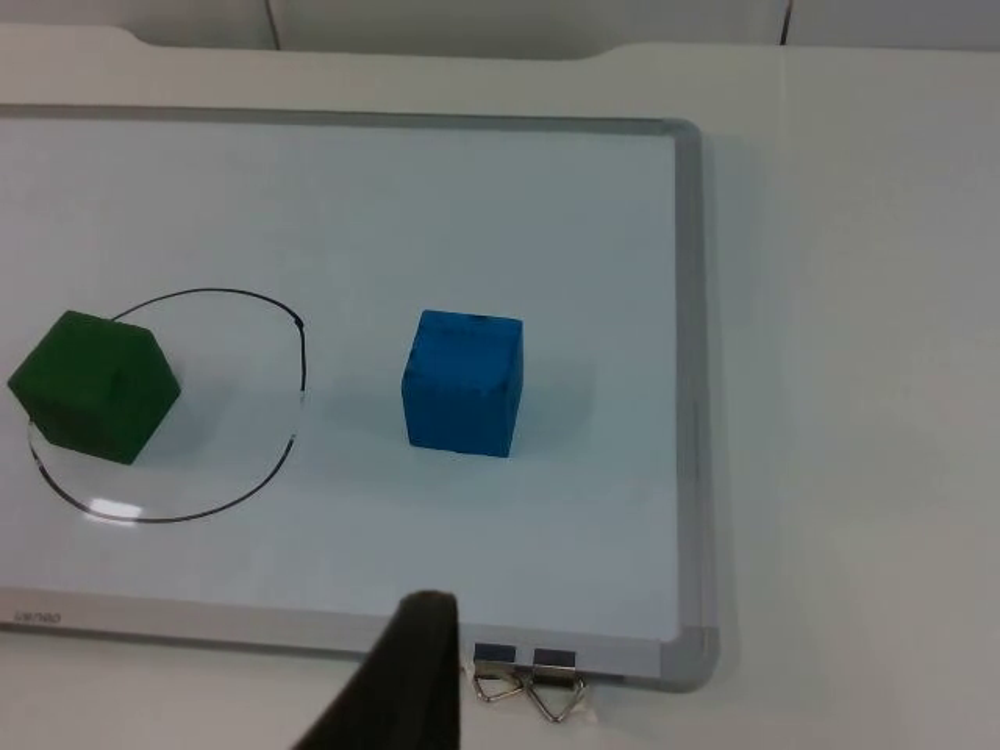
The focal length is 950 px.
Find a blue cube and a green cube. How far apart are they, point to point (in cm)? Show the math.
Blue cube: at (464, 383), depth ≈ 42.7 cm
Green cube: at (94, 386), depth ≈ 44.0 cm
Difference across the image ≈ 17.0 cm
Depth difference = 44.0 − 42.7 = 1.3 cm
Distance = √(difference across the image² + depth difference²) = √(17.0² + 1.3²) = 17.0 cm
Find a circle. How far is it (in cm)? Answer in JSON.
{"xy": [299, 352], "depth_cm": 51.7}
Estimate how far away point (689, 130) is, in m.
0.628
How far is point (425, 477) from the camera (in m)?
0.458
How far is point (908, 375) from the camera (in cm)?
49.2
